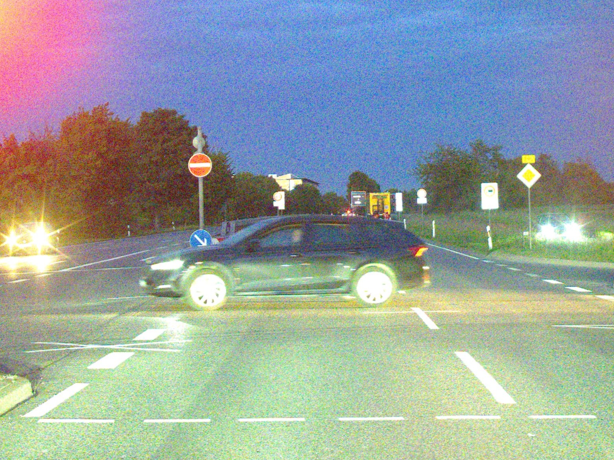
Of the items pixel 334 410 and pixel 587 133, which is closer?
pixel 334 410

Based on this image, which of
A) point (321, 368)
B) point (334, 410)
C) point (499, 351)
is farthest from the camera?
point (499, 351)

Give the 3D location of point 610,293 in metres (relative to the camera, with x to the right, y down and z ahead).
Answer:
(5.77, 1.19, 26.03)

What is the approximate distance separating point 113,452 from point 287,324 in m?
9.85

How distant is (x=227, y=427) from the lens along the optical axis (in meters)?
9.68

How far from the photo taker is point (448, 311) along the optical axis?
20958 millimetres

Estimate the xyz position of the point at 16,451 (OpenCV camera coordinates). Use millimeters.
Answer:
(-1844, 1400, 8758)

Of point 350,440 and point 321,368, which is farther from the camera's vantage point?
point 321,368

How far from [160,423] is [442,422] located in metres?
2.04

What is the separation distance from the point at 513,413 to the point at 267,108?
25268mm

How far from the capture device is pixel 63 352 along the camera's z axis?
1506 cm

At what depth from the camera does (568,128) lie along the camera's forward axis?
45.4m

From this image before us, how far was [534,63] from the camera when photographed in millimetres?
45323

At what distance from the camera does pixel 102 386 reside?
12033mm

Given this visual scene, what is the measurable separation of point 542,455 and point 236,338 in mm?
8429

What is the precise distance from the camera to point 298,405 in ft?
35.6

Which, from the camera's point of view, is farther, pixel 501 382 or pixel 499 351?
pixel 499 351

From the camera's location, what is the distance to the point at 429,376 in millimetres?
12815

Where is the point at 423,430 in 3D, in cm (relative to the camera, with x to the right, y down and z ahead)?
(81, 139, 957)

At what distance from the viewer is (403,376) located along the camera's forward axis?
12.7 metres

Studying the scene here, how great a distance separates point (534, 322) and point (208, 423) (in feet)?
33.1

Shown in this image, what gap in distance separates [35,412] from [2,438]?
109cm

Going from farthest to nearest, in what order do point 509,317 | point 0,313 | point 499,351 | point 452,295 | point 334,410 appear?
point 452,295 → point 0,313 → point 509,317 → point 499,351 → point 334,410
